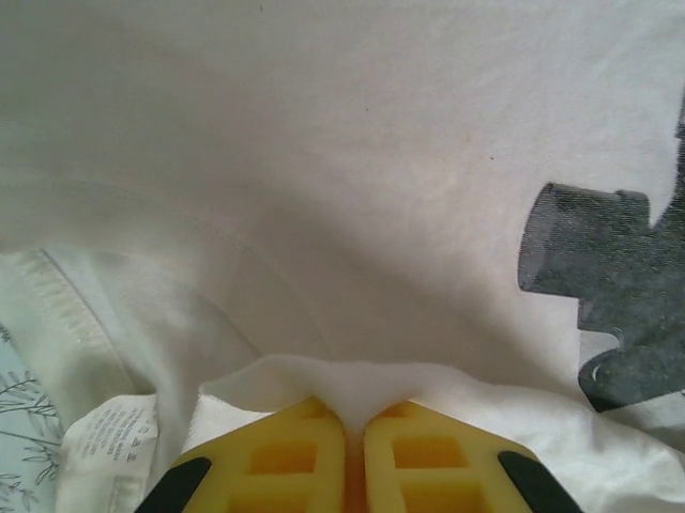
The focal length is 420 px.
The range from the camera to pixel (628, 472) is 13.7 centimetres.
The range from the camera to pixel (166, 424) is 14.8 centimetres.
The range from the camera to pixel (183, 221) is 13.1 centimetres.
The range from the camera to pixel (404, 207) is 13.4 centimetres.
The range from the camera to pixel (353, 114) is 12.6 centimetres.
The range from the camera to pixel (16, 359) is 13.9 centimetres.
